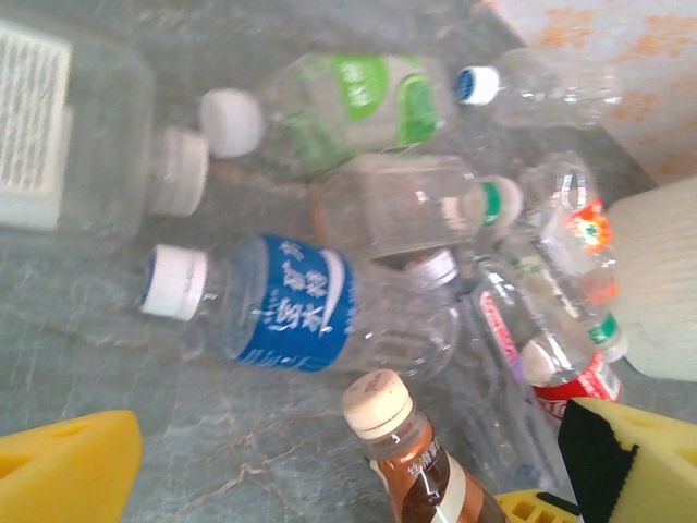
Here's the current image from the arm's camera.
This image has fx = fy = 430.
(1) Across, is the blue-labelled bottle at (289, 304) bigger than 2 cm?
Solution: yes
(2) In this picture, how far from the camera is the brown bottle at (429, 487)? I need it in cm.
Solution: 19.4
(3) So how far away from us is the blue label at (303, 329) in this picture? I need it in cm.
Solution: 18.9
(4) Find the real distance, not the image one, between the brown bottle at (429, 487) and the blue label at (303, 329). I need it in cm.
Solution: 9.3
